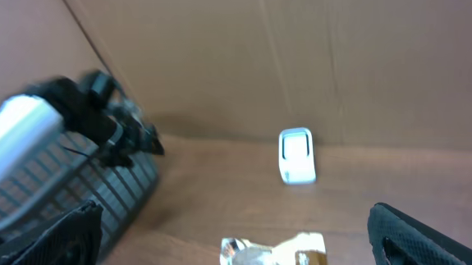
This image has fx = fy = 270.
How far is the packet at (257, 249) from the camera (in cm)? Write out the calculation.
True size: about 22.0 cm
Edge pixels: (221, 249), (324, 249)
Size in the image = 324 - 221 = 103 px
Distance from the camera = focal length * true size / size in the image = 270 * 22.0 / 103 = 57.7 cm
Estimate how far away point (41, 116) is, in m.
0.414
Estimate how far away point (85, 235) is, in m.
0.085
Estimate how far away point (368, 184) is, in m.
0.639
